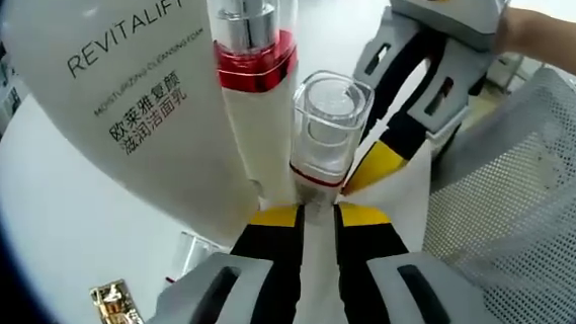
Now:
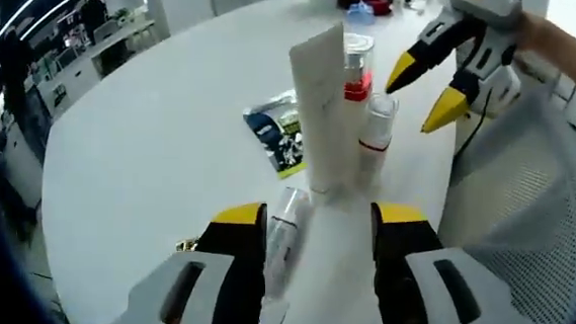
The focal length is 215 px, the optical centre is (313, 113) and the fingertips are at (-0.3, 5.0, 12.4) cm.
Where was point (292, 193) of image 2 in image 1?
[190, 244]
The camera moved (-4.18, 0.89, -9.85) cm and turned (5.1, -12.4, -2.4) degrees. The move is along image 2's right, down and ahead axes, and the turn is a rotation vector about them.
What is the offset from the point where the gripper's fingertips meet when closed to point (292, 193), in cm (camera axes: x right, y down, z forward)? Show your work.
In image 1: (190, 244)
Lens distortion: too large to triangulate
Depth by eye ≈ 21.8 cm
Right of the camera ≈ -2.3 cm
Down from the camera ≈ 8.6 cm
Offset = (right, down, depth) − fingertips = (-2.3, 8.6, 21.8) − (-0.3, 5.0, 12.4) = (-2.0, 3.6, 9.4) cm
If I closed now, would that point be between the fingertips? no
